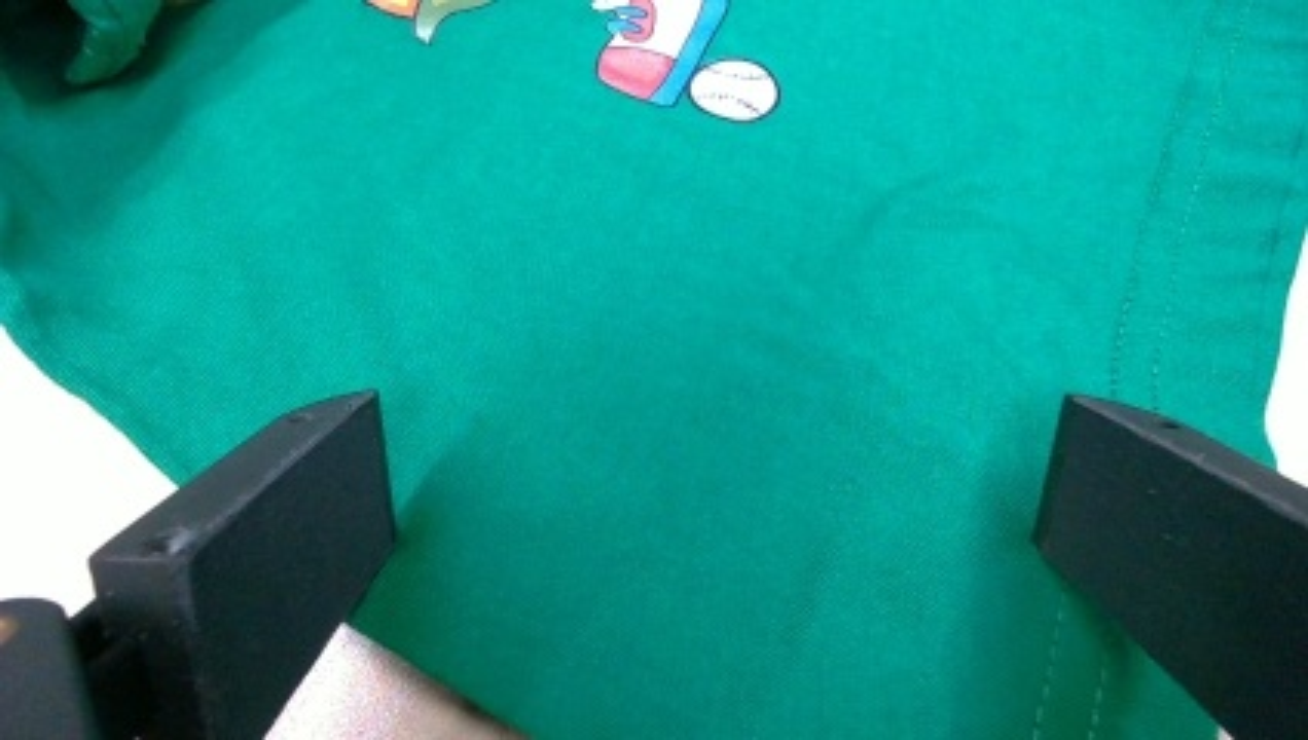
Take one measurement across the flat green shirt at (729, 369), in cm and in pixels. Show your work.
Real size: about 18.3 cm
Endpoints: (41, 369), (1269, 369)
Size in pixels = 1269 - 41 = 1228 px
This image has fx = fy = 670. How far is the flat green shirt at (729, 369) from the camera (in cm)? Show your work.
Depth = focal length * real size / size in pixels = 670 * 18.3 / 1228 = 10.0 cm
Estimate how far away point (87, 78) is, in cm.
12.2
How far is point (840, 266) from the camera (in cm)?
10.7
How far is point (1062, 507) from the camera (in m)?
0.08
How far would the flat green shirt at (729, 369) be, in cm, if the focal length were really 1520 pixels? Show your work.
Depth = focal length * real size / size in pixels = 1520 * 18.3 / 1228 = 22.7 cm
